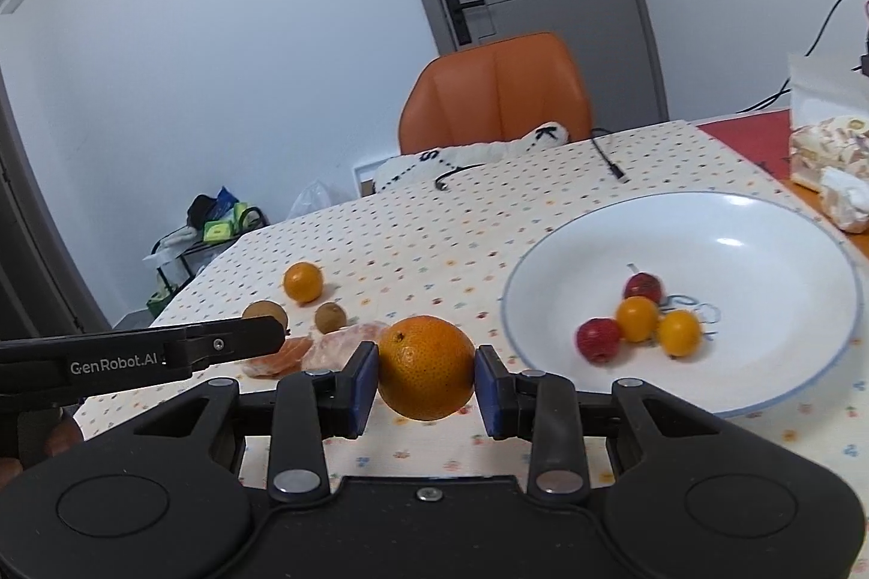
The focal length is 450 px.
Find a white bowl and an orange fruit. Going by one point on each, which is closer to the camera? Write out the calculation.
White bowl: pixel (775, 294), depth: about 20.3 cm
Orange fruit: pixel (424, 354), depth: about 12.5 cm
Comparison: 12.5 < 20.3
Closer to the camera: orange fruit
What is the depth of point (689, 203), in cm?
27.9
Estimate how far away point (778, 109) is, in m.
0.49
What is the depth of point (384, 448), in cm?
22.1
